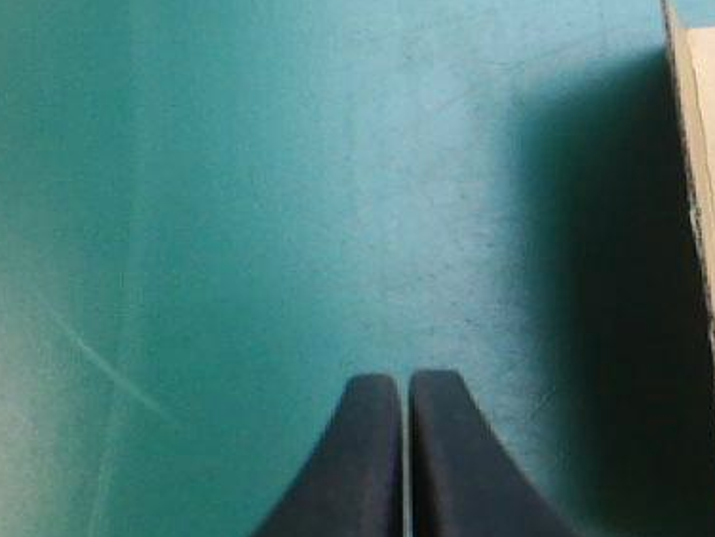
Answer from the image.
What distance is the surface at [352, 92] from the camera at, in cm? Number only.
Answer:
30.6
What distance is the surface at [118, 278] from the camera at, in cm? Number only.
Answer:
30.1
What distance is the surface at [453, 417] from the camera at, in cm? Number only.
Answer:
10.3
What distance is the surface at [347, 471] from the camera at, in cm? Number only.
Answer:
9.3
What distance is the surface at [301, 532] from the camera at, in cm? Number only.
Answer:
8.3
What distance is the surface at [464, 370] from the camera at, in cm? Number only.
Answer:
30.7
